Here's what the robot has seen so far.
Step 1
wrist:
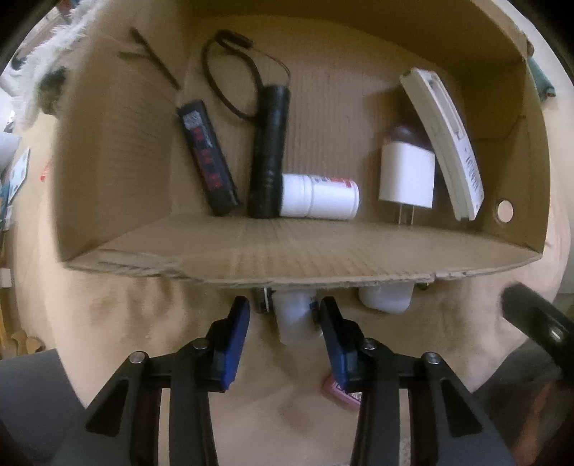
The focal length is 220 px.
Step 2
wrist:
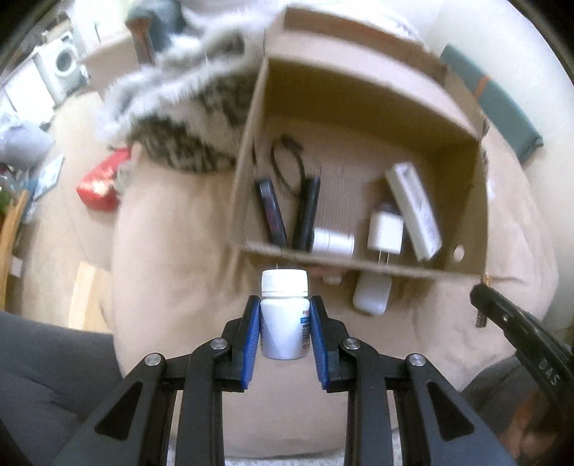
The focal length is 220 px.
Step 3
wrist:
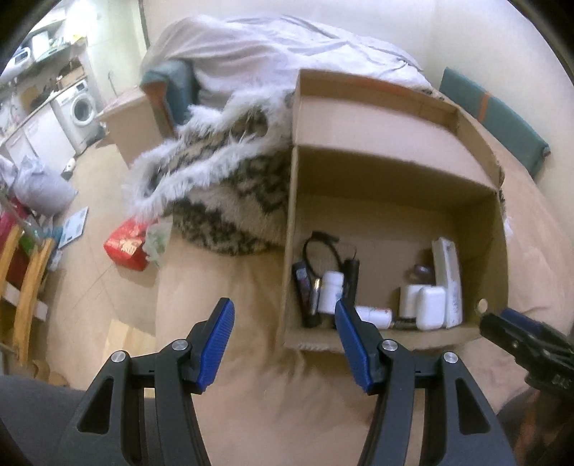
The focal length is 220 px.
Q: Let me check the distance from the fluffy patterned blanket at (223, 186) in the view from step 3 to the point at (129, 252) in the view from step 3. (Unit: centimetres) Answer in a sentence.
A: The distance from the fluffy patterned blanket at (223, 186) in the view from step 3 to the point at (129, 252) in the view from step 3 is 71.0cm.
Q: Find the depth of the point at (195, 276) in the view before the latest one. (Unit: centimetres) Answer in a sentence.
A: The range from the camera to the point at (195, 276) in the view before the latest one is 22.7cm.
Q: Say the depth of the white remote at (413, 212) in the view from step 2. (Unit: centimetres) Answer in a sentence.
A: The depth at the white remote at (413, 212) in the view from step 2 is 23.9cm.
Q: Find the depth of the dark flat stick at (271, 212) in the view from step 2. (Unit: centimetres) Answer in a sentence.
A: The image puts the dark flat stick at (271, 212) in the view from step 2 at a depth of 25.0cm.
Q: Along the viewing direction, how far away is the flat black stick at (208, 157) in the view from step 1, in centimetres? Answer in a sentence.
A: Measured from the camera, the flat black stick at (208, 157) in the view from step 1 is 12.3cm away.
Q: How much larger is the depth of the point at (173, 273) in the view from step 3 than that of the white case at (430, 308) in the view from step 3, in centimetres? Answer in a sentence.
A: Along the optical axis, the point at (173, 273) in the view from step 3 is offset behind the white case at (430, 308) in the view from step 3 by 7.9cm.
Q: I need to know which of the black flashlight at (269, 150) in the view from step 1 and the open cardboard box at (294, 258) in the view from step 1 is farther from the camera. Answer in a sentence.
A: Checking the black flashlight at (269, 150) in the view from step 1 against the open cardboard box at (294, 258) in the view from step 1, the farther from the camera turns out to be the black flashlight.
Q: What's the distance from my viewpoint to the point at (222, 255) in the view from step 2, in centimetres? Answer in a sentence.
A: The point at (222, 255) in the view from step 2 appears at a camera distance of 23.9cm.
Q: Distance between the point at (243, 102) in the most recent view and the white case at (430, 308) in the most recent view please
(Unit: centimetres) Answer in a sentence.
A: The distance from the point at (243, 102) in the most recent view to the white case at (430, 308) in the most recent view is 34.5cm.
